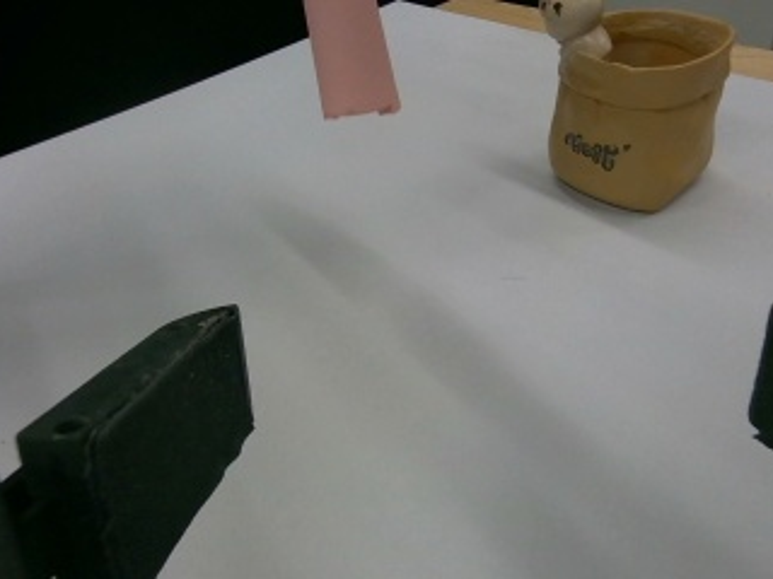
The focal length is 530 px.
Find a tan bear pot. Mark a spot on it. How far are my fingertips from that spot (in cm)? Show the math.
Where the fingertips would meet: at (492, 319), depth: about 11.2 cm
Tan bear pot: at (631, 138), depth: about 24.4 cm
Ahead = object depth - fingertip depth = 24.4 - 11.2 = 13.2 cm
Right of the fingertips: about 7.5 cm
Down from the fingertips: about -7.7 cm
Total distance = sqrt(ahead^2 + right^2 + down^2) = sqrt(13.2^2 + 7.5^2 + (-7.7)^2) = 17.0 cm
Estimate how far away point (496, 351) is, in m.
0.223
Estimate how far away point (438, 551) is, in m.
0.167
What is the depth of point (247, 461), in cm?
20.2
